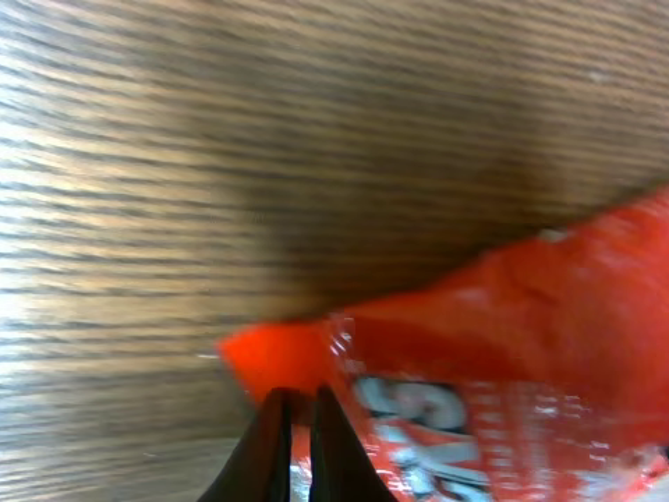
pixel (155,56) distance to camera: 0.07 meters
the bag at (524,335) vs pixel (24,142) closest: pixel (24,142)
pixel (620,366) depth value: 0.11 meters
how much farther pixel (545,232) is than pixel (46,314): 0.04 meters
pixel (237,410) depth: 0.09 meters
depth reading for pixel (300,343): 0.09 meters
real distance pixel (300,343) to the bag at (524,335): 0.05 meters
